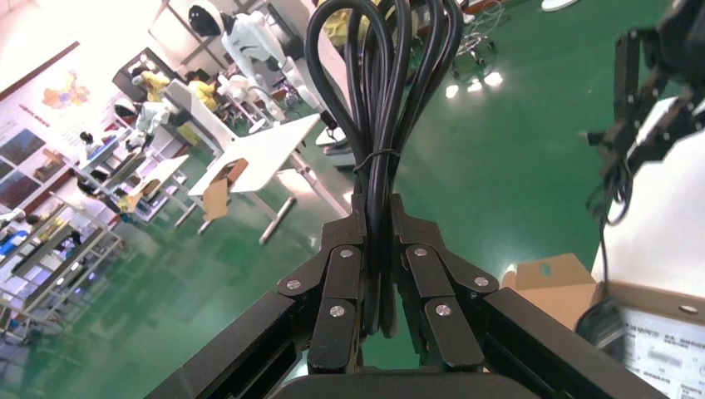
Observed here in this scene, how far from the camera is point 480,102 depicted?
222.3 cm

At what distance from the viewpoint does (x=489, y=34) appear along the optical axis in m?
2.70

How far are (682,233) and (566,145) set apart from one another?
1.26 m

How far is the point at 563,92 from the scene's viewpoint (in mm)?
1875

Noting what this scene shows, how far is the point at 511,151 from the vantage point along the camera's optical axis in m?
1.80

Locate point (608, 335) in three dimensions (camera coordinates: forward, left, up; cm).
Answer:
(49.9, -35.5, -18.3)

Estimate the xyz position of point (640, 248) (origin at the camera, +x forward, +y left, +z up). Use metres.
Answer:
(0.546, -0.437, -0.067)

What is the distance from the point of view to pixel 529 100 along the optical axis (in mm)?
1971

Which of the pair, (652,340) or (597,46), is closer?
(652,340)

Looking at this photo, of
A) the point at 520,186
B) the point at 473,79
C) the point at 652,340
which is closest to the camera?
the point at 652,340

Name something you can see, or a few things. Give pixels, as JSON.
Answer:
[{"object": "power cord", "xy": [382, 83]}]

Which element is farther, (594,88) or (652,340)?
(594,88)

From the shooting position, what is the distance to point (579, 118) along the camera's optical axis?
1708 millimetres

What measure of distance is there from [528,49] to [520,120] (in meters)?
0.72

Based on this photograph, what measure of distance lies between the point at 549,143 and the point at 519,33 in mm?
1209

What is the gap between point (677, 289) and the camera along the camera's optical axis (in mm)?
484

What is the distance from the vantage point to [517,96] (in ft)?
6.73

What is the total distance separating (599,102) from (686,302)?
5.234 ft
